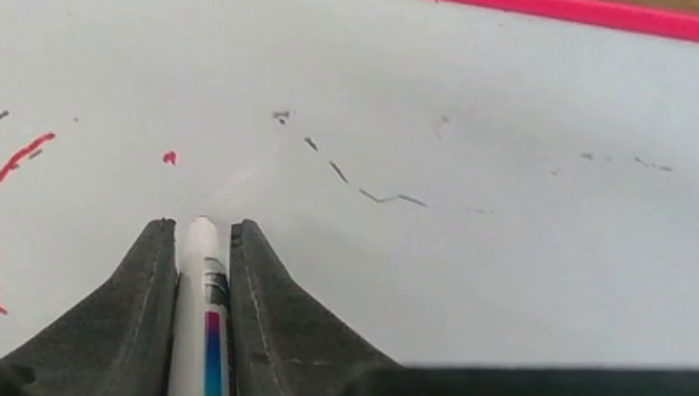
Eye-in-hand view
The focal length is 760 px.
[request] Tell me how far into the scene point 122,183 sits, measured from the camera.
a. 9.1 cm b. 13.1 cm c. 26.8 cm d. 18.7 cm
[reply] d. 18.7 cm
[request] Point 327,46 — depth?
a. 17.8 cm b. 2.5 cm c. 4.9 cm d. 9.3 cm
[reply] a. 17.8 cm
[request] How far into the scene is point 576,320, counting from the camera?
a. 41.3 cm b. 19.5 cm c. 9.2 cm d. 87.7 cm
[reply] b. 19.5 cm
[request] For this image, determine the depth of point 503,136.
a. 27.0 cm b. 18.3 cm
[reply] b. 18.3 cm
